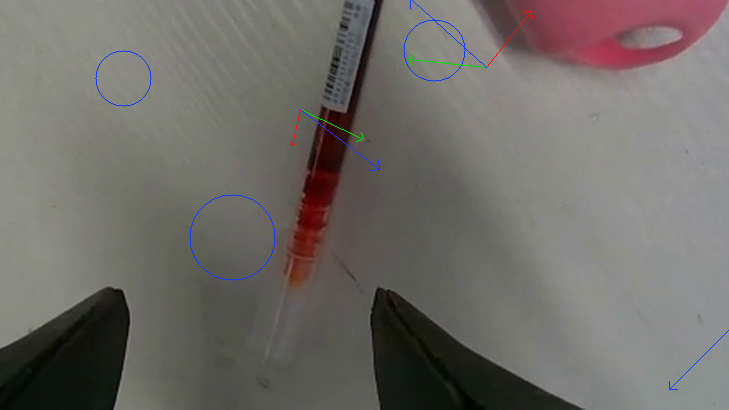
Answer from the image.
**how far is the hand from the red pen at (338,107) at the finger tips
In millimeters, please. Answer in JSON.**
{"answer_mm": 60}

